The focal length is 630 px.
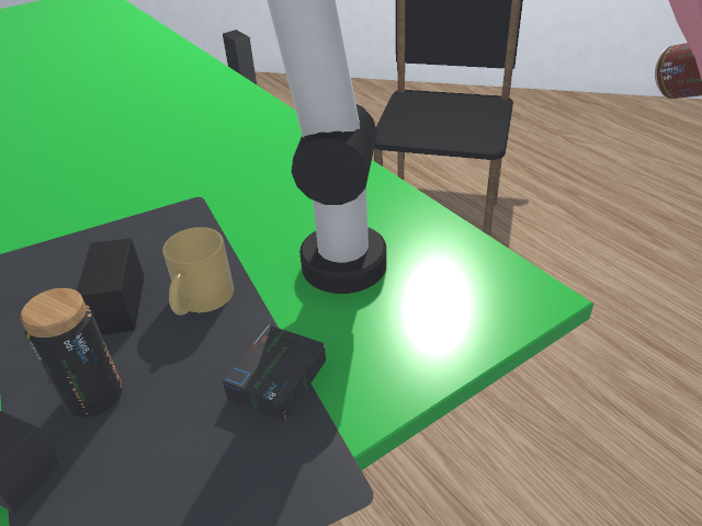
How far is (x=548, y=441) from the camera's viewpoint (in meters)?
1.67

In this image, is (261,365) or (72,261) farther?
(72,261)

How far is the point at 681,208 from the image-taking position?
2.45 metres

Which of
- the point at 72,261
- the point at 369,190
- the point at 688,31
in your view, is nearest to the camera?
the point at 688,31

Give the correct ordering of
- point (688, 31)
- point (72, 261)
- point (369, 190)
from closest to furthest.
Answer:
point (688, 31), point (72, 261), point (369, 190)

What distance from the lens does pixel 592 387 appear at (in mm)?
1804

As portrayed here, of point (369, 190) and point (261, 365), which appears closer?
point (261, 365)

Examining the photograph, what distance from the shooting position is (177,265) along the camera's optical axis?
0.72 metres

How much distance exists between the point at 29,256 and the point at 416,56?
1.69 metres

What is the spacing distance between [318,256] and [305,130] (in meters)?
0.17

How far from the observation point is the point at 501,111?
2.17 meters

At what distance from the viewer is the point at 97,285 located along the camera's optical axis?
715 mm

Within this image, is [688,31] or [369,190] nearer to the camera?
[688,31]

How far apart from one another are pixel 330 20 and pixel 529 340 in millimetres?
403

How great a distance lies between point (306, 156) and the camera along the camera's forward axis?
66.7cm

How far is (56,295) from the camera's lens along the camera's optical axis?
23.52 inches

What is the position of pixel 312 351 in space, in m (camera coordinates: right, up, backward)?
(-0.042, -0.094, -0.668)

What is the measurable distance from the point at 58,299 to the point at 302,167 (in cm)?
27.7

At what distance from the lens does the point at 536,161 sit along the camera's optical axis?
2774 millimetres

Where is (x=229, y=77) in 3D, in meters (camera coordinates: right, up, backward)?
(-0.257, 0.394, -1.324)

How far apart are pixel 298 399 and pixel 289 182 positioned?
43.4 centimetres

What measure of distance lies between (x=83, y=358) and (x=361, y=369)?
0.28 meters

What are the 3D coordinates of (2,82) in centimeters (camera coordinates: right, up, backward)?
(-76.2, 39.5, -136.4)
